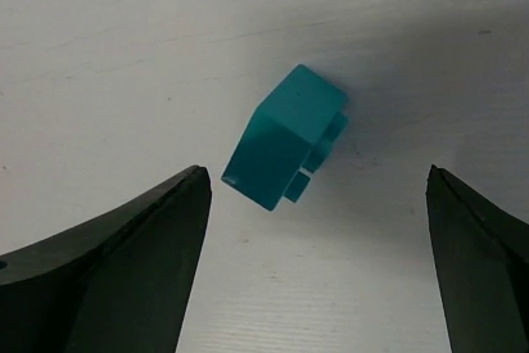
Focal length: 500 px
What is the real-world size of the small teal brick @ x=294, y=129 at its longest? 1.7 in
